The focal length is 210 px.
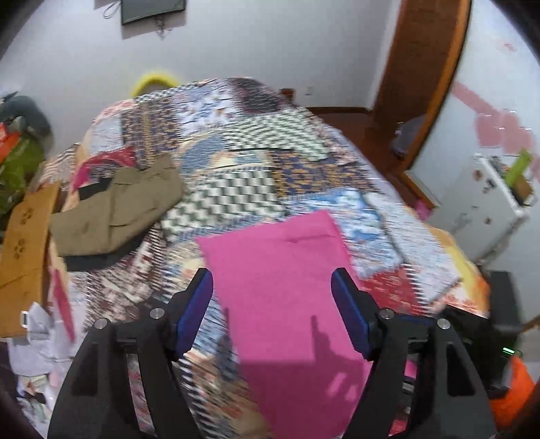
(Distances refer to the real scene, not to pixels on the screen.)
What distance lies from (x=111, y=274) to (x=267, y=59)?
1595 millimetres

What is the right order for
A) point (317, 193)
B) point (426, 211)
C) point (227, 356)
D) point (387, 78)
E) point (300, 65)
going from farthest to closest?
1. point (387, 78)
2. point (300, 65)
3. point (426, 211)
4. point (317, 193)
5. point (227, 356)

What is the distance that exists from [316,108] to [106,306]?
6.774 ft

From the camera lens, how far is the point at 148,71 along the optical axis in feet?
3.01

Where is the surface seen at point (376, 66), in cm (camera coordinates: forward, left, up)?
(155.7, -111.7, 160.9)

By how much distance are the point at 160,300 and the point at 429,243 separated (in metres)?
0.45

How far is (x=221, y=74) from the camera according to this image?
1.18 m

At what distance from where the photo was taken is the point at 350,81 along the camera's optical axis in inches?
64.83

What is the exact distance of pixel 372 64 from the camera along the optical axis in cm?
153.3

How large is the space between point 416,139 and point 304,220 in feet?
4.16

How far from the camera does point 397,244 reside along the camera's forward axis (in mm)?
342

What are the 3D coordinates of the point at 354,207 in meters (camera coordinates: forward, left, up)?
(0.393, -0.168, 0.024)

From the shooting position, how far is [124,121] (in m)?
0.49

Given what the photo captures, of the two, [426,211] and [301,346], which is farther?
[426,211]

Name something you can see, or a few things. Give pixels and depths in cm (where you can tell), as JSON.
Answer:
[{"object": "cardboard sheet", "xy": [21, 237]}, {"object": "olive garment", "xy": [117, 209], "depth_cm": 34.6}, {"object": "pants", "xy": [288, 270]}, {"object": "white cabinet", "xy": [489, 209]}]

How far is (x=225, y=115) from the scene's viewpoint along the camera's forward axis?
0.54 metres

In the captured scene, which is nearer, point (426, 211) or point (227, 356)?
point (227, 356)

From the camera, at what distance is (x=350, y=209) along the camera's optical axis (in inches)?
15.21
